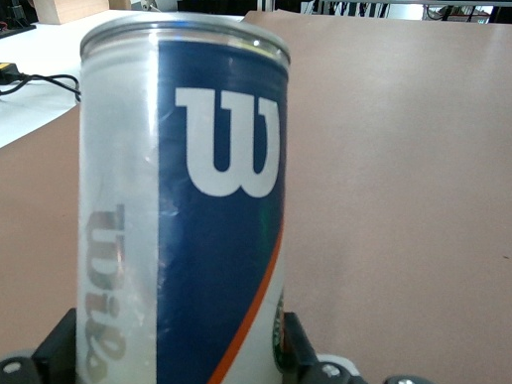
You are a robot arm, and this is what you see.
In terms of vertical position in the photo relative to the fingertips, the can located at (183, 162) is further up.
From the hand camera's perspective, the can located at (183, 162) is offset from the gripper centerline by 7.6 cm up.
